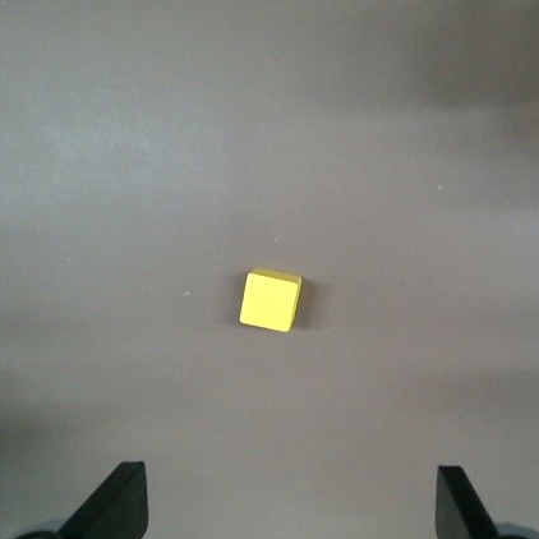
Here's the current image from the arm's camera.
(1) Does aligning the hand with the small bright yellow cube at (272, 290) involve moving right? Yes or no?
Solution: No
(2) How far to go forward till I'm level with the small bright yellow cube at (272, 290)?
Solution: It's 31 cm.
